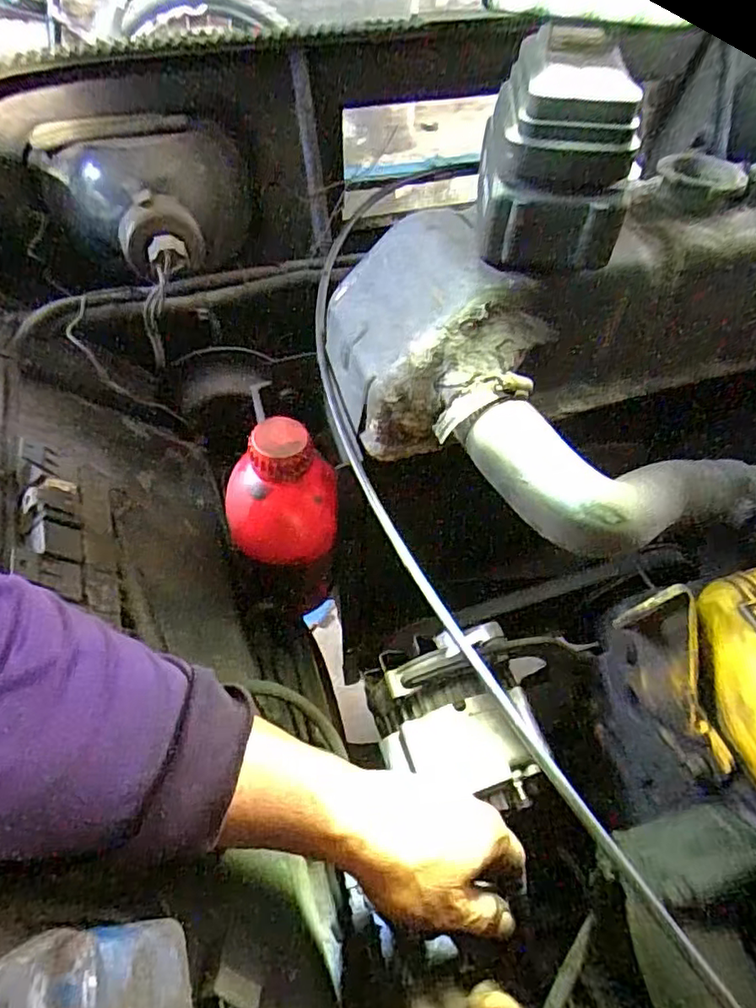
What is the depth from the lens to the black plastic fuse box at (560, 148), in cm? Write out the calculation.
Edge pixels: (578, 26), (541, 273)
Physical size across the line of sight ≈ 14.0 cm
Size in pixels = sqrt((578 - 541)^2 + (273 - 26)^2) = 250 px
Focal length ≈ 600 px
Distance = focal length * physical size / size in pixels = 600 * 14.0 / 250 = 33.6 cm
